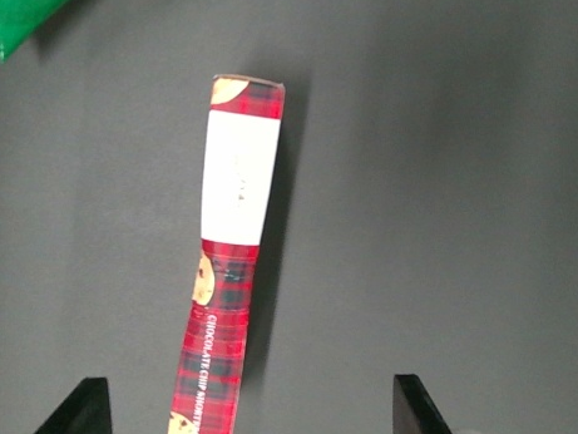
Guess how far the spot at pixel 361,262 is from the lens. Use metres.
0.371 metres

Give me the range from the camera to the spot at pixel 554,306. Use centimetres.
38.0 centimetres

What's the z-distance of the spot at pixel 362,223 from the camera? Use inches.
14.4 inches

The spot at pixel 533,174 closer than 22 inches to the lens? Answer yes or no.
Yes

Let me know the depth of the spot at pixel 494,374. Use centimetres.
38.9 centimetres

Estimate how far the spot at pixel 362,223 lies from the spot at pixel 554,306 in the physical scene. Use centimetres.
16.7 centimetres

